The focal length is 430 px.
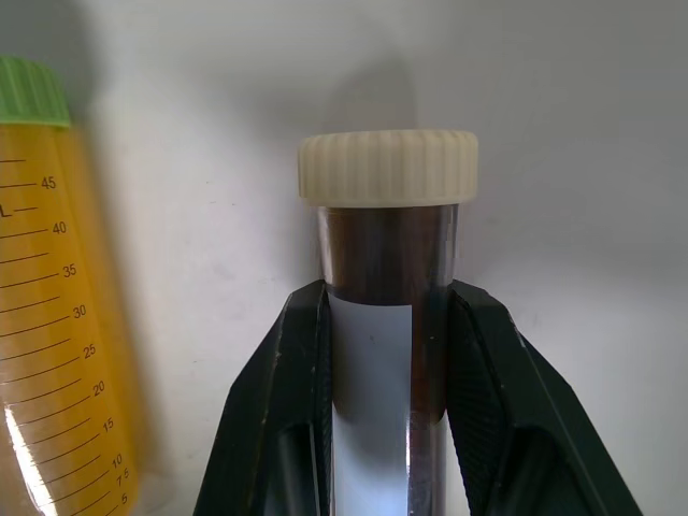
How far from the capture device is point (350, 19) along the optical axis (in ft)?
0.286

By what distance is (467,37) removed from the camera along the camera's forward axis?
8.7cm

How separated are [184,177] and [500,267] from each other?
7.6 centimetres

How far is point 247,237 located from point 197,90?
34 millimetres

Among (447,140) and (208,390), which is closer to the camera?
(447,140)

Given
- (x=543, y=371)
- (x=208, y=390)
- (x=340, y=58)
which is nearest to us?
(x=543, y=371)

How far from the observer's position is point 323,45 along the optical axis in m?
0.088

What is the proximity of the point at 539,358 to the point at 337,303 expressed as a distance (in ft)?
0.116

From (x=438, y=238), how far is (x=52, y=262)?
0.252 ft

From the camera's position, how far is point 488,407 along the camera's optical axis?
6.4 cm

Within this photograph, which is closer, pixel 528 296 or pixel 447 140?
pixel 447 140

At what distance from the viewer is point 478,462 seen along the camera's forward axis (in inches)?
2.70

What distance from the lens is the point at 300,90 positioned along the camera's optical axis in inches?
3.58

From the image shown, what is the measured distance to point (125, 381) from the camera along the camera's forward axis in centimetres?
10.9

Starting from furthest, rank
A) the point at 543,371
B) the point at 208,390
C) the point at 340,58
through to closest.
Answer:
the point at 208,390 > the point at 340,58 > the point at 543,371

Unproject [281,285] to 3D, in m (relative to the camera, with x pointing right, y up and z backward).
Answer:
(-0.014, -0.007, -0.104)

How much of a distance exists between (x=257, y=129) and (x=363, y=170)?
0.036 meters

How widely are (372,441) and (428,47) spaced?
0.080 meters

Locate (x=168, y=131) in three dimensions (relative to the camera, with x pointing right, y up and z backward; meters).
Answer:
(-0.038, 0.028, -0.094)

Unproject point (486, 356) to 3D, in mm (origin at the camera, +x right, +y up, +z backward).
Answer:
(23, -16, -67)

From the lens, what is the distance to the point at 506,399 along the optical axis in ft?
0.201

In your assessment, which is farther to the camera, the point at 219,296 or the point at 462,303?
the point at 219,296

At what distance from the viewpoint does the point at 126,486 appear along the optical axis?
10.5 centimetres
